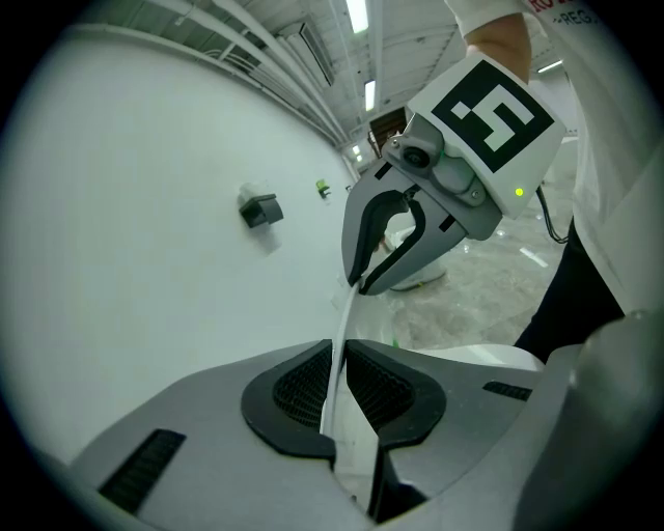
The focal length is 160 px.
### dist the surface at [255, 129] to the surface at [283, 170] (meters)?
I get 0.416 m.

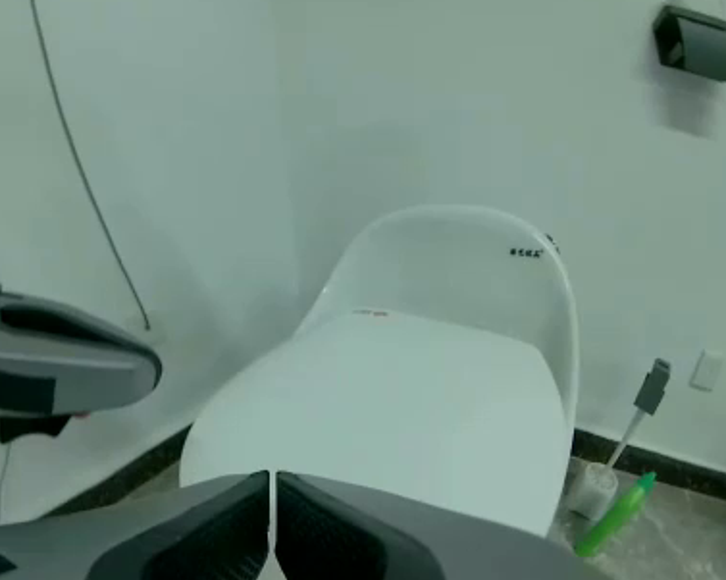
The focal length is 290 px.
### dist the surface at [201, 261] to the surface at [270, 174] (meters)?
I get 0.377 m.

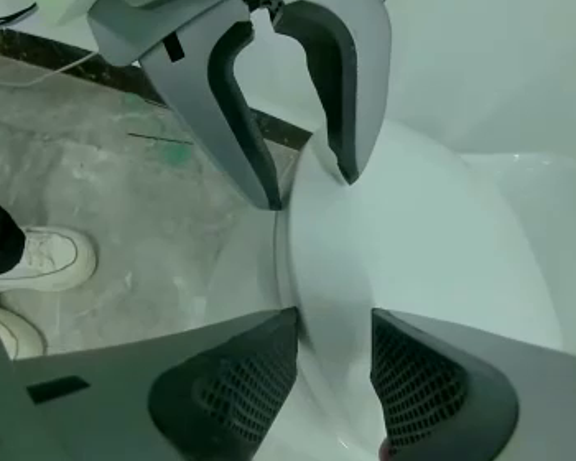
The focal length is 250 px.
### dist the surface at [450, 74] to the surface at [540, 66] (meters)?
I get 0.364 m.

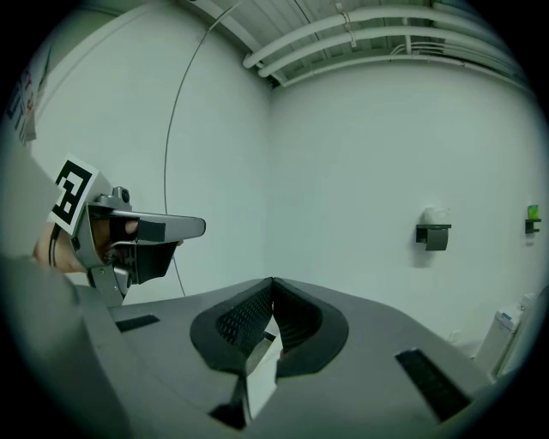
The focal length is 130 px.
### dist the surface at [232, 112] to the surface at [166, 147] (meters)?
I get 0.576 m.

